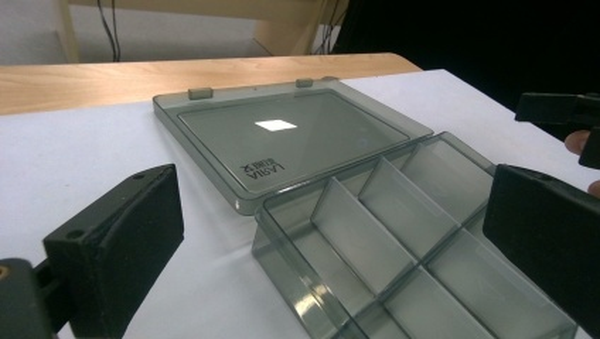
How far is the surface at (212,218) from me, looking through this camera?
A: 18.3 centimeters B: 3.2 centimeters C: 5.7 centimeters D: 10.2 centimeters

A: 18.3 centimeters

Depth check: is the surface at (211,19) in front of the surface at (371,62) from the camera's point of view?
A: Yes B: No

B: No

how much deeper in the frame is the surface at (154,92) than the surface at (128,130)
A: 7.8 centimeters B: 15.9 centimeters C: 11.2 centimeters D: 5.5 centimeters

A: 7.8 centimeters

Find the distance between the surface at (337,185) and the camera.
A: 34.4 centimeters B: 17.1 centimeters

B: 17.1 centimeters

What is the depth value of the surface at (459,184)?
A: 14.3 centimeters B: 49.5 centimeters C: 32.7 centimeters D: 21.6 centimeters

D: 21.6 centimeters

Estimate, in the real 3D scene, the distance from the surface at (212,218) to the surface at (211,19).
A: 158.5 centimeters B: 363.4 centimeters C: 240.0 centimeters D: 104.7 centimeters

C: 240.0 centimeters

